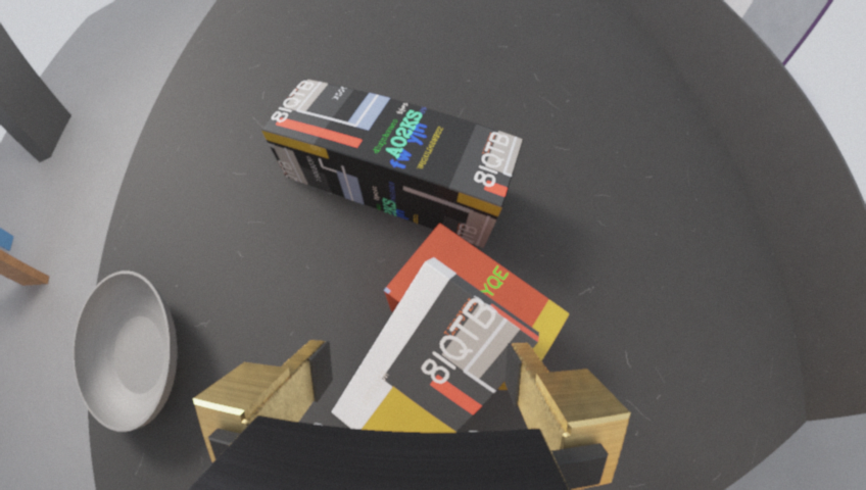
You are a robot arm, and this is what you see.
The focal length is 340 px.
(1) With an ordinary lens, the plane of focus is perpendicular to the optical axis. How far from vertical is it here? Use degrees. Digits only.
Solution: 67
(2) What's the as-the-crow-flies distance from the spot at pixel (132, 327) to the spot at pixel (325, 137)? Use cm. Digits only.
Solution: 26.4
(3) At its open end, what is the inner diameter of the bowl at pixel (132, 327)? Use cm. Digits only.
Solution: 13.9
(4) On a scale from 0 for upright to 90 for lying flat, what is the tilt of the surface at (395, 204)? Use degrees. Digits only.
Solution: 0
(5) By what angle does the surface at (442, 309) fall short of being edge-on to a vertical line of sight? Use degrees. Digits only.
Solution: 53
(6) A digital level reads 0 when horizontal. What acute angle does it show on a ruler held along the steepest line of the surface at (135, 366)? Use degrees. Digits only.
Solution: 0
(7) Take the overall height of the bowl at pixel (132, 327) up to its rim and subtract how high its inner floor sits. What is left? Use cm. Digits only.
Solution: 3.3
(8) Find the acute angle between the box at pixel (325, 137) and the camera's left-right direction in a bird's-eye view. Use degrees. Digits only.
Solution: 21
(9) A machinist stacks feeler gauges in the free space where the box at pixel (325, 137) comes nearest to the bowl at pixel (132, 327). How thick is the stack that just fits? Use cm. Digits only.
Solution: 15.9
